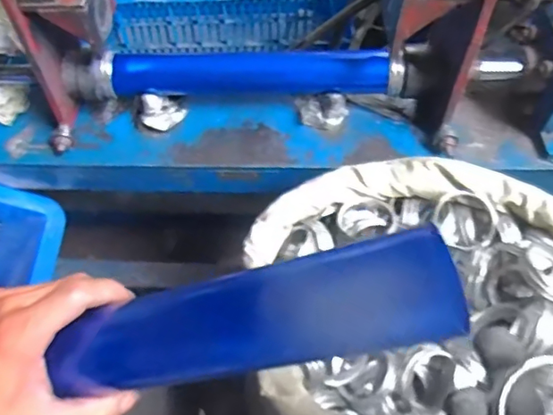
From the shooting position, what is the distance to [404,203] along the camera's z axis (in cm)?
58.5

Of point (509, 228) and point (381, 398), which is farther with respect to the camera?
point (509, 228)

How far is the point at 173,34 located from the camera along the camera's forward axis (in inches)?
42.93

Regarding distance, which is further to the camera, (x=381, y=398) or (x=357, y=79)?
(x=357, y=79)

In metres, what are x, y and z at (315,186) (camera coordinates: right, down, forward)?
(0.039, -0.025, 0.570)

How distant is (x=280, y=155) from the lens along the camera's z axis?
0.634 metres

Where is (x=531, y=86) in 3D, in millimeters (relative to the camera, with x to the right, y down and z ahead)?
(288, -142, 630)

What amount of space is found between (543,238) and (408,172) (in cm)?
13.7

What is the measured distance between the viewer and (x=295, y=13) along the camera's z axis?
106.4 centimetres

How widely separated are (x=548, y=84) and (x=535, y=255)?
0.202 metres

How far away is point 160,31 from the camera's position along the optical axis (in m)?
1.083

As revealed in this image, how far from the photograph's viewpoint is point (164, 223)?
1094mm

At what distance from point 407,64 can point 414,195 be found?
148mm

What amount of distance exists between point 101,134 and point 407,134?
0.379m

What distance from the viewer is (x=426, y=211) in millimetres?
586

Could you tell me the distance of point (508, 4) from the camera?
855mm

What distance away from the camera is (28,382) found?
0.999 ft

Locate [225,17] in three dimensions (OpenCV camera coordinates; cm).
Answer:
(-10.5, -39.0, 105.0)

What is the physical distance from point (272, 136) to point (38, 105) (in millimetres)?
323

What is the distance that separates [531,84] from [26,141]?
610 mm

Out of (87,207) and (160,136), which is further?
(87,207)

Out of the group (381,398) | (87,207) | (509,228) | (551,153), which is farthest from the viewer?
(87,207)

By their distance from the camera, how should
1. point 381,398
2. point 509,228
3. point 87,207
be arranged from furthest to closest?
1. point 87,207
2. point 509,228
3. point 381,398
